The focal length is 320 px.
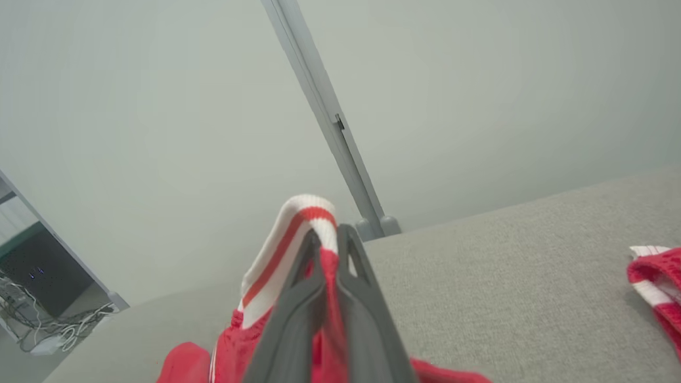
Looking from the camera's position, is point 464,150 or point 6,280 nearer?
point 464,150

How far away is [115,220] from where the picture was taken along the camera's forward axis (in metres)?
0.962

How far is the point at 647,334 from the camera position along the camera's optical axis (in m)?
0.217

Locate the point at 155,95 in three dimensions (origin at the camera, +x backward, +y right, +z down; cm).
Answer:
(-75.3, -44.0, -22.9)

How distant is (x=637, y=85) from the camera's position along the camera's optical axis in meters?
0.574

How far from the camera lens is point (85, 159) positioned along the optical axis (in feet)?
2.861

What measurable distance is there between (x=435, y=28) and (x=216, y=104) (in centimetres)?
48.5

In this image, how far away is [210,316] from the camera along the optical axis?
456 millimetres

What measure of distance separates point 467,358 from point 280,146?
0.614 metres

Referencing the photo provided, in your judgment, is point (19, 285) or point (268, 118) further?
point (19, 285)

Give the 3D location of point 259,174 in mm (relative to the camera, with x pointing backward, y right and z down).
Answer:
(-806, -207, -43)

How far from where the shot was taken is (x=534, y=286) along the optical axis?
11.39 inches

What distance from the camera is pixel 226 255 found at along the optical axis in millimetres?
952

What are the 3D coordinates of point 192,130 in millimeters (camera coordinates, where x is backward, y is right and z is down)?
(-779, -365, -150)

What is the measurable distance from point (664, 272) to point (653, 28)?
0.537m

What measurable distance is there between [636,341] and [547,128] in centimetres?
50.9

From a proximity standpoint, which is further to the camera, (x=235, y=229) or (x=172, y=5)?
(x=235, y=229)

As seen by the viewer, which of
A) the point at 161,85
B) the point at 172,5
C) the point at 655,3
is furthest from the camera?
the point at 161,85

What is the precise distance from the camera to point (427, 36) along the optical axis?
597 mm

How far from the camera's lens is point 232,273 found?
981 mm

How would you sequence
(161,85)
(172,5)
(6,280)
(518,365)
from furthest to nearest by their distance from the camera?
(6,280)
(161,85)
(172,5)
(518,365)

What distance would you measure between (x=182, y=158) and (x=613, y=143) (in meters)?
0.945

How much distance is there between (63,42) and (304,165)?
0.638 meters
